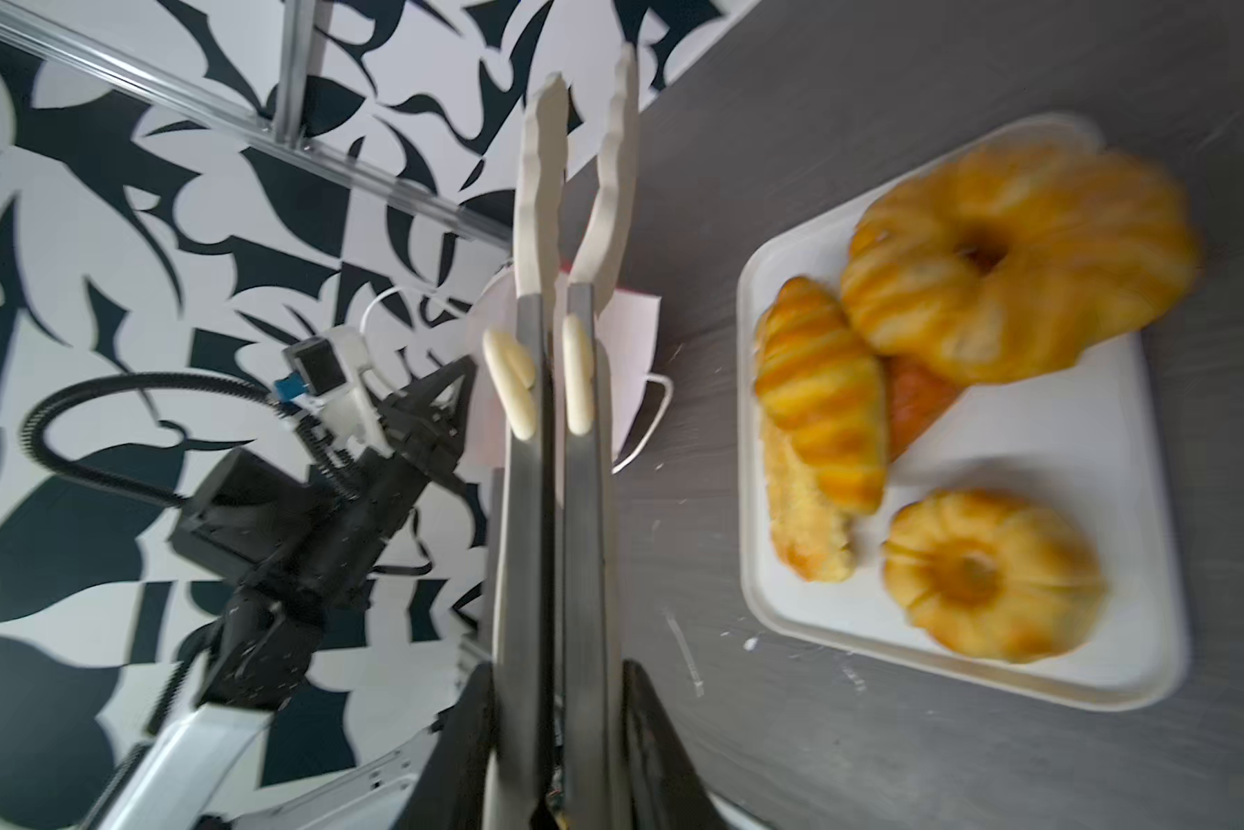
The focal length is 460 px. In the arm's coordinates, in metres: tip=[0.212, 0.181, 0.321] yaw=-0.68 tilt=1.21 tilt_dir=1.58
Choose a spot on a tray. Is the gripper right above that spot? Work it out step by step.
Tray: at (1054, 436)
Going straight down, the gripper lands at: (1018, 630)
Gap right in the picture ≈ 0.026 m
Gap up in the picture ≈ 0.090 m
Picture right, in the arm's axes = (cos(yaw), sin(yaw)) = (cos(-0.68), sin(-0.68)) = (0.778, -0.629)
Picture up, in the arm's axes = (-sin(yaw), cos(yaw)) = (0.629, 0.778)
Move = gap right × picture right + gap up × picture up = 0.026 × (0.778, -0.629) + 0.090 × (0.629, 0.778) = (0.077, 0.054) m
Target = tip + move = (0.212, 0.181) + (0.077, 0.054) = (0.289, 0.235) m
Distance to move = √(0.077² + 0.054²) = 0.094 m
Lined up (within 0.02 m)? 0.094 ≥ 0.02, so no
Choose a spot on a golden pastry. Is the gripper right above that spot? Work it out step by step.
Golden pastry: at (990, 572)
Going straight down, the gripper lands at: (1018, 630)
Gap right in the picture ≈ -0.007 m
Gap up in the picture ≈ 0.026 m
Picture right, in the arm's axes = (cos(yaw), sin(yaw)) = (cos(-0.68), sin(-0.68)) = (0.778, -0.629)
Picture up, in the arm's axes = (-sin(yaw), cos(yaw)) = (0.629, 0.778)
Move = gap right × picture right + gap up × picture up = -0.007 × (0.778, -0.629) + 0.026 × (0.629, 0.778) = (0.011, 0.025) m
Target = tip + move = (0.212, 0.181) + (0.011, 0.025) = (0.223, 0.206) m
Distance to move = √(0.011² + 0.025²) = 0.027 m
Lined up (within 0.02 m)? 0.027 ≥ 0.02, so no
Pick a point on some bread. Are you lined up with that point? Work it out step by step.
Bread: at (820, 393)
Going straight down, the gripper lands at: (1018, 630)
Gap right in the picture ≈ -0.049 m
Gap up in the picture ≈ 0.124 m
Picture right, in the arm's axes = (cos(yaw), sin(yaw)) = (cos(-0.68), sin(-0.68)) = (0.778, -0.629)
Picture up, in the arm's axes = (-sin(yaw), cos(yaw)) = (0.629, 0.778)
Move = gap right × picture right + gap up × picture up = -0.049 × (0.778, -0.629) + 0.124 × (0.629, 0.778) = (0.040, 0.127) m
Target = tip + move = (0.212, 0.181) + (0.040, 0.127) = (0.252, 0.308) m
Distance to move = √(0.040² + 0.127²) = 0.133 m
Lined up (within 0.02 m)? 0.133 ≥ 0.02, so no
